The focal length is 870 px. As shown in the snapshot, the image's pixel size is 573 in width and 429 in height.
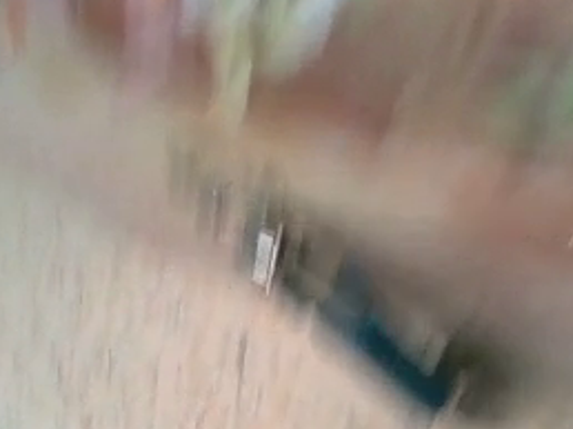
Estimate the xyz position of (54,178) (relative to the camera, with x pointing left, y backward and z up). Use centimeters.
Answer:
(7.6, -29.0, 1.1)

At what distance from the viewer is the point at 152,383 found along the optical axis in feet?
0.75

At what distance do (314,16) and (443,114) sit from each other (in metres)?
0.03

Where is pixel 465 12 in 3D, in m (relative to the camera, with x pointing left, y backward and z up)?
(-0.023, -0.114, 0.026)

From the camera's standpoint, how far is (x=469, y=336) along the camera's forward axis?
18.6cm

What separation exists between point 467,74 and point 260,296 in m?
0.12

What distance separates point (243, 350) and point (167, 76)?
0.10 m

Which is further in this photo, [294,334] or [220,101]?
[294,334]

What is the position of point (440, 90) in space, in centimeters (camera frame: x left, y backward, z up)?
(-1.9, -11.0, 1.5)

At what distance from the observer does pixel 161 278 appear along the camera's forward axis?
0.798 ft

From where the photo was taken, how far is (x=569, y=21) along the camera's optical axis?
0.344 feet

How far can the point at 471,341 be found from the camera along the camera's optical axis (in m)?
0.18

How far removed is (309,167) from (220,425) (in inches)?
4.41

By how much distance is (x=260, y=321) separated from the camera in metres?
0.22

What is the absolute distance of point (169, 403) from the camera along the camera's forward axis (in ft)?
0.72

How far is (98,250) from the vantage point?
10.35 inches

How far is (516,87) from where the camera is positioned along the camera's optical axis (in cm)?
10.4

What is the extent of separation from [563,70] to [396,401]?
104 mm

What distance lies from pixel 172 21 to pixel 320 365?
9.1 cm
